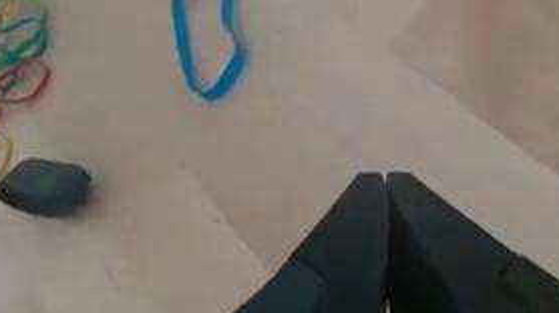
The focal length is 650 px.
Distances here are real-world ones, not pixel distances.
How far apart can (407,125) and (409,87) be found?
0.015 m

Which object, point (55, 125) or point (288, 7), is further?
point (55, 125)

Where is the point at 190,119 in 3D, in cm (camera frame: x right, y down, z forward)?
(-4.0, -1.7, 29.8)

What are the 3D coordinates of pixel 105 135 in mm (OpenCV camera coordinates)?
(-84, -11, 327)

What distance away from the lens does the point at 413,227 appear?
8.5cm

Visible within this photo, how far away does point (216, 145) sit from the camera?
28.5 centimetres

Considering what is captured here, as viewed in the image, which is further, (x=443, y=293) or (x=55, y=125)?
(x=55, y=125)

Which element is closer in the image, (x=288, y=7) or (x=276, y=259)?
(x=276, y=259)

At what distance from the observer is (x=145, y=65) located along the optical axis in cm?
32.6

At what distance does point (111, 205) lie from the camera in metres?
0.311

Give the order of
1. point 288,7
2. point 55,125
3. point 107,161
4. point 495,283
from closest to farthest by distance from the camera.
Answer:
1. point 495,283
2. point 288,7
3. point 107,161
4. point 55,125

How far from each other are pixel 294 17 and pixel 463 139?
9.9 cm

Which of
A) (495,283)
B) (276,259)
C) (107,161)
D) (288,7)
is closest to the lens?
(495,283)

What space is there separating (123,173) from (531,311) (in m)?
0.268

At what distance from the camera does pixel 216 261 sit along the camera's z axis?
0.875ft

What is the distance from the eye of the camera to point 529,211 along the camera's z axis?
7.91 inches

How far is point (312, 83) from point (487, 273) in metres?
0.199

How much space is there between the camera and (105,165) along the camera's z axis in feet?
1.053

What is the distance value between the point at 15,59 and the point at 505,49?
29.1 cm

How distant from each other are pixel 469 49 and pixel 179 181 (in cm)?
13.6

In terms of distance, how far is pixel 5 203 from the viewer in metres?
0.358

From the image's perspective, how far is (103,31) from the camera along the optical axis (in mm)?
354

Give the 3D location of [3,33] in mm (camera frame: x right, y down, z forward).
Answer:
(-170, -77, 411)
